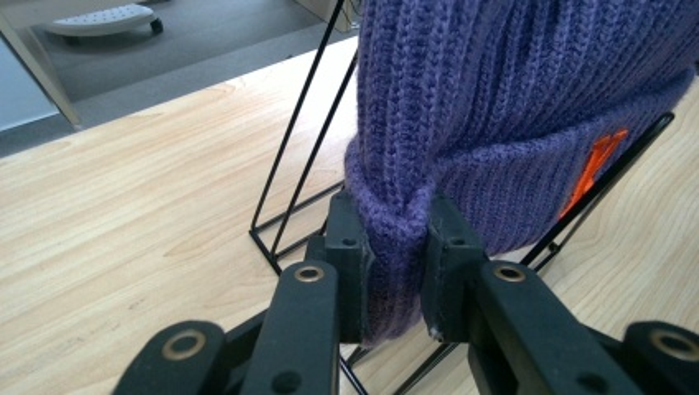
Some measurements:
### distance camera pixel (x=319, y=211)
30.1 centimetres.

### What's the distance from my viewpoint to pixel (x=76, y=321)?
23.6 centimetres.

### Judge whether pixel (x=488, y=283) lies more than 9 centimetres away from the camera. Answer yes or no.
No.

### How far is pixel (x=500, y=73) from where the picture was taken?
9.6 centimetres.

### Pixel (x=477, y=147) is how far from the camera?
9.2 centimetres.

